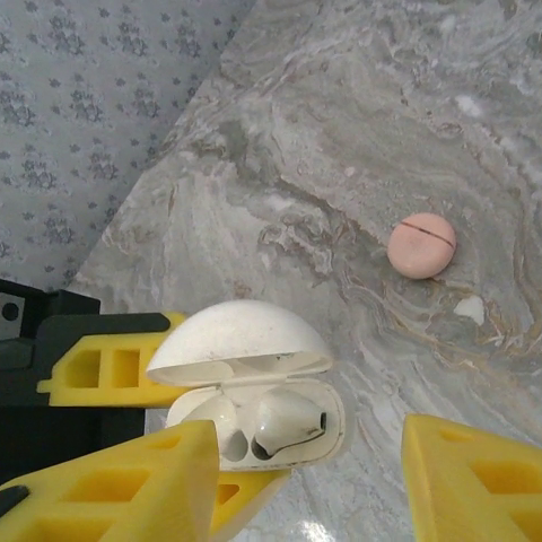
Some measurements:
If the pink round pod started tipping sideways toward the earbud seen at column 293, row 420, which side of the pink round pod, right or left as the camera sees it, would need a brace?

left

Where would the pink round pod land, top or bottom, once the image is given a quarter-turn clockwise?

bottom

If this photo were flipped upside down, would the earbud seen at column 293, row 420 appear below the pink round pod?

no

Reading the photo as a north-up map, which of the earbud seen at column 293, row 420 or the pink round pod would you reach first when walking in from its southern edge?

the earbud

If a point cloud filter discards everything beyond a cutoff distance, which of the earbud seen at column 293, row 420 or the pink round pod could survive while the other is cut?

the earbud

